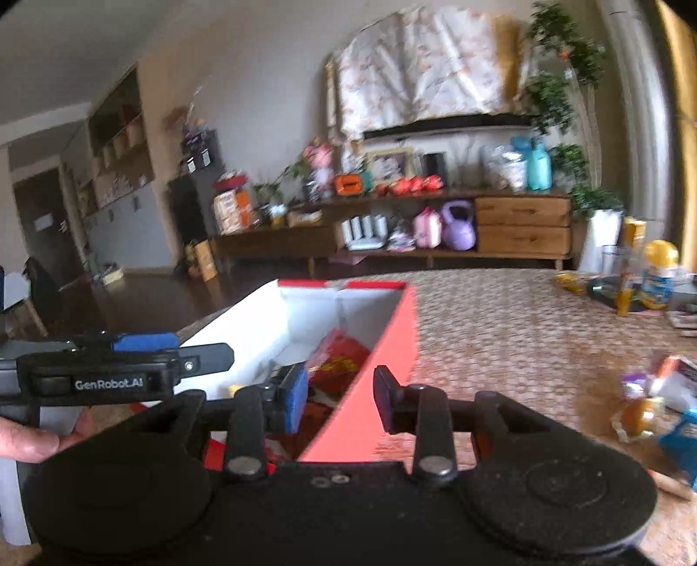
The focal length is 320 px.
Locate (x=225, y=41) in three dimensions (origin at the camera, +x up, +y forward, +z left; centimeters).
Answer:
(204.2, 186.1, 93.5)

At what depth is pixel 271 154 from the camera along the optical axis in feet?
7.236

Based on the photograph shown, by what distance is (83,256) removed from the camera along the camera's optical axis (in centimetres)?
401.2

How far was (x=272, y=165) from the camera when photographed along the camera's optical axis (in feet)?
7.382

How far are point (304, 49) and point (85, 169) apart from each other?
12.266 feet

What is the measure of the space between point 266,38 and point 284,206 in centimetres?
131.6

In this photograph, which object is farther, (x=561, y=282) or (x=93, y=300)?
(x=93, y=300)

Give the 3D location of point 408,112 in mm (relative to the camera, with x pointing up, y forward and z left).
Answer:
(1041, 1600, -366)

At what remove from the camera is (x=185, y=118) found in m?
2.270

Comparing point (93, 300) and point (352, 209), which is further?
point (93, 300)

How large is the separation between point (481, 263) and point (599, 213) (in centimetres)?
72.5

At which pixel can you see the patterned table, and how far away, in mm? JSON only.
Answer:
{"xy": [501, 331], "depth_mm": 439}

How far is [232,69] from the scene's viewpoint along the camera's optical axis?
1.971 metres

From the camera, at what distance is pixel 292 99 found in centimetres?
192.1

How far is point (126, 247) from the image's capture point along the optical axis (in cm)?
321.9

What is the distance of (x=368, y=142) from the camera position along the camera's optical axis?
1.877 meters

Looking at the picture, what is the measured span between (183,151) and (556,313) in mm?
2956
